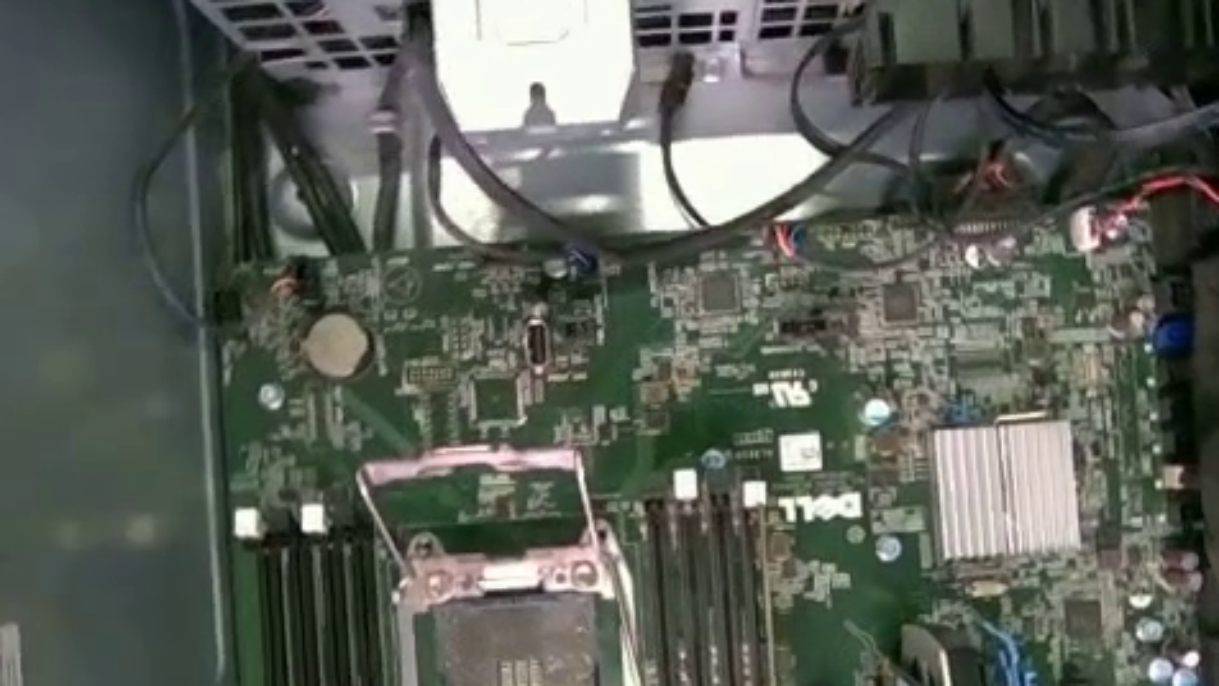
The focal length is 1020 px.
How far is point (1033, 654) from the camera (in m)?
0.329
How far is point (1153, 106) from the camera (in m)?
0.328
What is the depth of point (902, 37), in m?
0.257
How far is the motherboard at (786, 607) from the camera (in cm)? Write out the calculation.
Actual span ≈ 30.9 cm
Endpoints: (237, 637), (1199, 586)
Apparent span = √((1199 - 237)² + (637 - 586)²) = 963 px
Distance = focal length × actual span / apparent span = 1020 × 30.9 / 963 = 32.7 cm
